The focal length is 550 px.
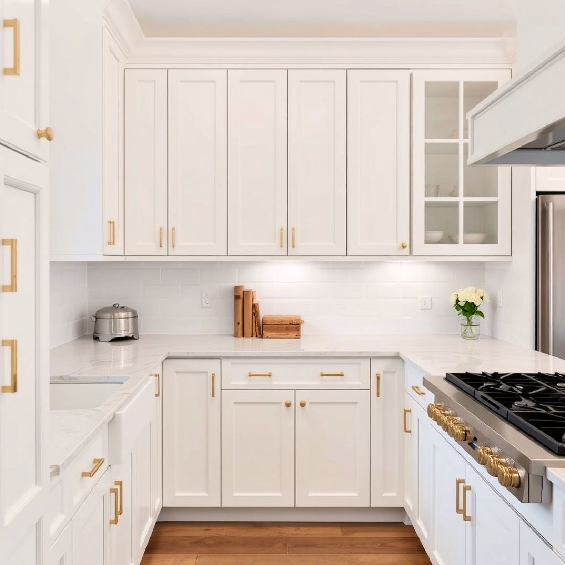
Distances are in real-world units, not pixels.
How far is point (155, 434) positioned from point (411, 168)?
190 cm

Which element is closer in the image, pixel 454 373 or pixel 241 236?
pixel 454 373

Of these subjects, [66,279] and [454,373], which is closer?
[454,373]

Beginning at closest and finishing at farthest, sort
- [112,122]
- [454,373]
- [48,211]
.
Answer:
[48,211], [454,373], [112,122]

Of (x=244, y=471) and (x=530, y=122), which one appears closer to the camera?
(x=530, y=122)

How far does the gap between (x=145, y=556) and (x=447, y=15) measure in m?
3.00

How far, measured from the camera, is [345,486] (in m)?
2.82

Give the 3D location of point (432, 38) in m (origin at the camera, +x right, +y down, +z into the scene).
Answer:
(0.79, -1.28, 2.89)

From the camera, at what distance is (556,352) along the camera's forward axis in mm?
2627

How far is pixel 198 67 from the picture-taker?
294 cm

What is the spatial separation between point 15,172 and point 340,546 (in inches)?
93.0

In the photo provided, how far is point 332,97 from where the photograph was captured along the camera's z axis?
296 cm

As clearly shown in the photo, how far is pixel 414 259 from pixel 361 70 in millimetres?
1057

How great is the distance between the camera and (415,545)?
105 inches

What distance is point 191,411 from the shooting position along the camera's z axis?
2793 millimetres

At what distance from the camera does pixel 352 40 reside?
2.88m

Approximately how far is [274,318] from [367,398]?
2.37 feet

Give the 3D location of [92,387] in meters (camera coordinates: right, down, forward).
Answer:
(-0.77, 0.43, 2.24)

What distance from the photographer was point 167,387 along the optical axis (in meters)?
2.77

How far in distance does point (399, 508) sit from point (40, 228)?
2504 millimetres

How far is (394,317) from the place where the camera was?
3365mm

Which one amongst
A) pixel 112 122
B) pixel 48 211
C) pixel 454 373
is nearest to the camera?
pixel 48 211

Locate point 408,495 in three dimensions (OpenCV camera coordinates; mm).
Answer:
(628, 1057, 2734)
